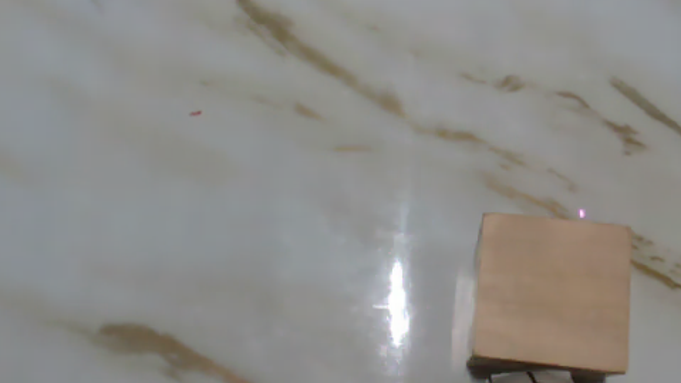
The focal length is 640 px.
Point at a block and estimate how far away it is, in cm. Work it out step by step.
Location: (553, 262)
Edges: (474, 292), (629, 297)
Span in the image = sqrt((629 - 474)**2 + (297 - 292)**2) = 155 px
Real span ~ 5.1 cm
Distance = focal length * real span / span in the image = 640 * 5.1 / 155 = 21.1 cm
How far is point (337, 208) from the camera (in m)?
0.27
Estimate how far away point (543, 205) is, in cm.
26.8
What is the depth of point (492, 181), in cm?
27.0
